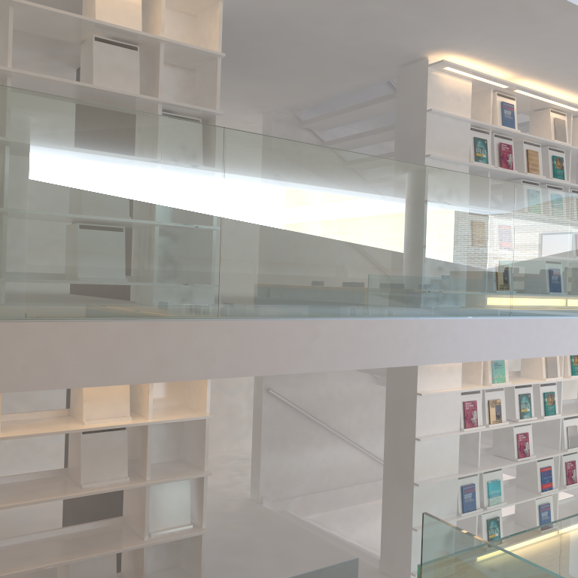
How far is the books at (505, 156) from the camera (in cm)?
540.6
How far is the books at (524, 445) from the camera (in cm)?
564.0
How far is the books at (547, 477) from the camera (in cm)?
585.3
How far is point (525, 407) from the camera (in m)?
5.626
